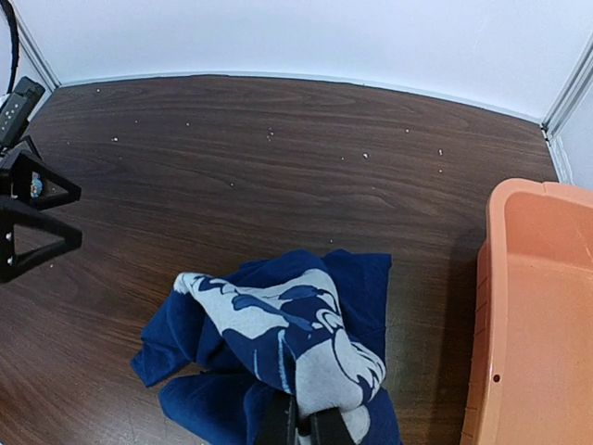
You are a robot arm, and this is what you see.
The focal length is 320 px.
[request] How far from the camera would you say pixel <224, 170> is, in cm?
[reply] The camera is 41.4 cm from pixel <224, 170>.
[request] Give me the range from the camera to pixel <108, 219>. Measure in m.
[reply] 0.385 m or so.
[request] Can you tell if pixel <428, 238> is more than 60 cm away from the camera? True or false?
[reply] False
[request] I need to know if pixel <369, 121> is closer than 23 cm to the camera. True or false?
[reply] False
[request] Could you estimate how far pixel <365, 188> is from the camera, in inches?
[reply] 15.3 in.
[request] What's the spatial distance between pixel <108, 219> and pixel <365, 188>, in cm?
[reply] My estimate is 35.2 cm.
